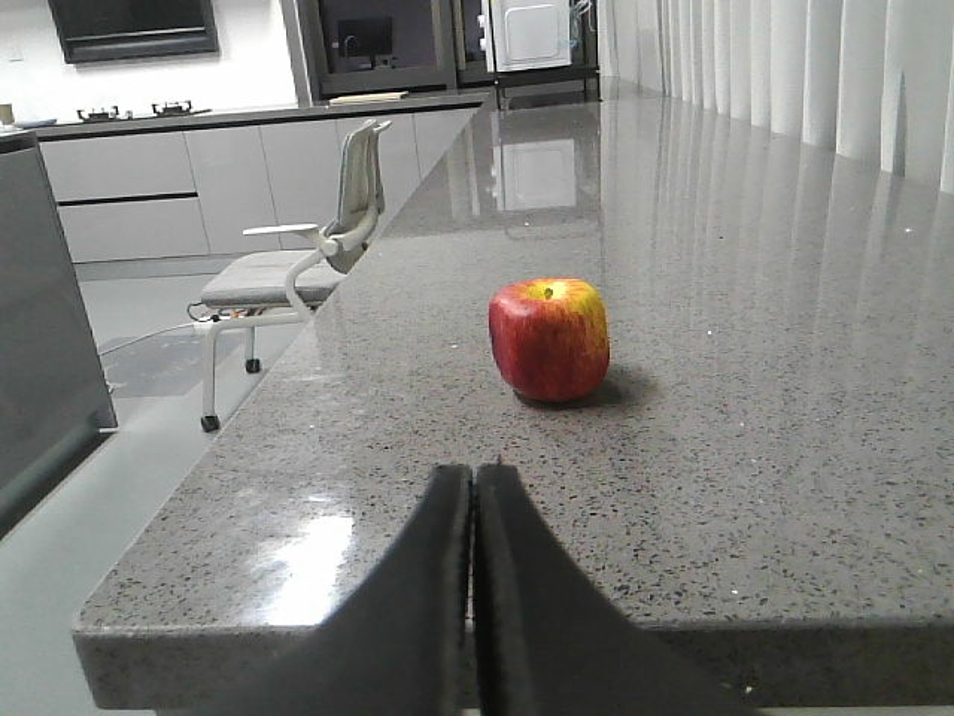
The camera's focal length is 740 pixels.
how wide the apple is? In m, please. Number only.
0.068
